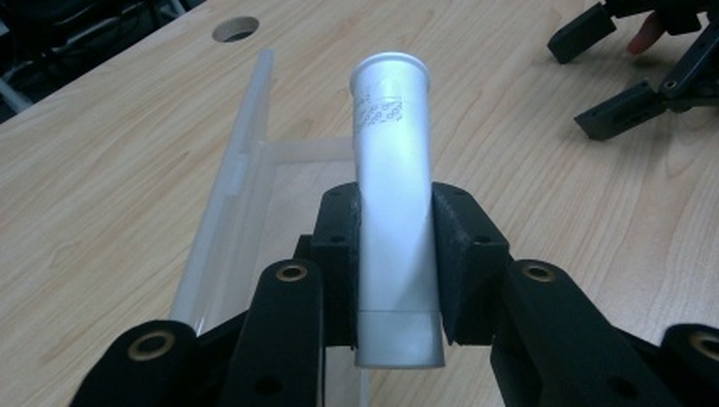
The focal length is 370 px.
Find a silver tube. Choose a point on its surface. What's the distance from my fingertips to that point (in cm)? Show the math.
Where the fingertips would meet: pixel (391, 228), depth ≈ 11.4 cm
Silver tube: pixel (394, 211), depth ≈ 9.7 cm
Ahead = object depth - fingertip depth = 9.7 - 11.4 = -1.7 cm
Right of the fingertips ≈ -0.1 cm
Down from the fingertips ≈ -0.6 cm
Total distance = √(ahead² + right² + down²) = √((-1.7)² + (-0.1)² + (-0.6)²) = 1.8 cm
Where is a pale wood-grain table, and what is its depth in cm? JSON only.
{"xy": [104, 170], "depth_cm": 27.5}
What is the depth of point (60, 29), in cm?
102.4
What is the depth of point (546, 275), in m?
0.073
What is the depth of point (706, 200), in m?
0.201
